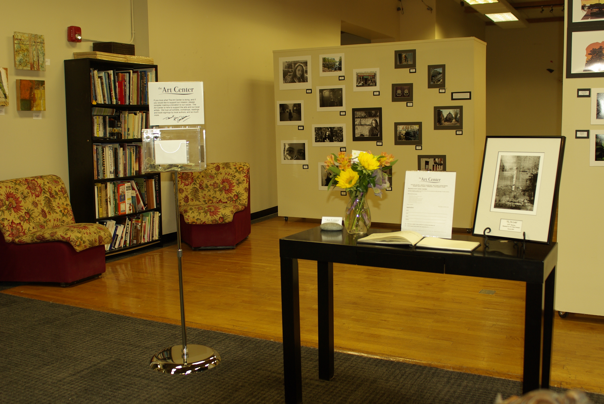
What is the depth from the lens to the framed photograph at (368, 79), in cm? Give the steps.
Edges: (353, 79), (379, 79)
Real size across the view ≈ 30.4 cm
Size in pixels = 379 - 353 = 26 px
Focal length ≈ 600 px
Distance from the camera = focal length · real size / size in pixels = 600 · 30.4 / 26 = 701.5 cm
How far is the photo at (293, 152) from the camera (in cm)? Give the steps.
Edges: (281, 152), (308, 152)
Real size across the view ≈ 33.7 cm
Size in pixels = 308 - 281 = 27 px
Distance from the camera = focal length · real size / size in pixels = 600 · 33.7 / 27 = 748.9 cm
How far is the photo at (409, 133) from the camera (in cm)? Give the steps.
Edges: (394, 133), (422, 133)
Real size across the view ≈ 31.5 cm
Size in pixels = 422 - 394 = 28 px
Distance from the camera = focal length · real size / size in pixels = 600 · 31.5 / 28 = 675.0 cm
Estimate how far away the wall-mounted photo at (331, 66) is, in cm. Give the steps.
Edges: (319, 63), (344, 63)
Real size across the view ≈ 29.2 cm
Size in pixels = 344 - 319 = 25 px
Distance from the camera = focal length · real size / size in pixels = 600 · 29.2 / 25 = 700.8 cm
